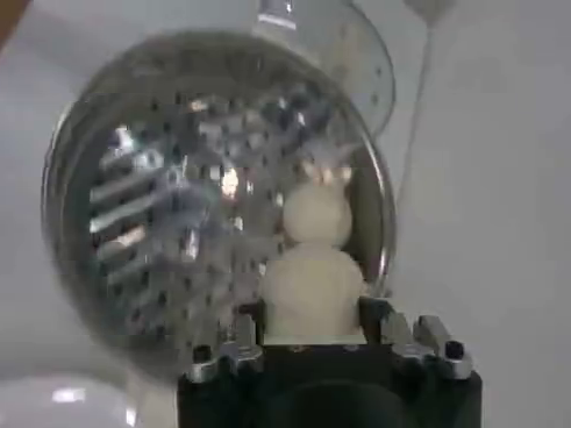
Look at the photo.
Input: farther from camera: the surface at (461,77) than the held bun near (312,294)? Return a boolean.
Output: true
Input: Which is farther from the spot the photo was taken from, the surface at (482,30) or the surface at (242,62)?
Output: The surface at (482,30), by depth.
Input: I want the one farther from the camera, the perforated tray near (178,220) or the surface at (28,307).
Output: I think the surface at (28,307).
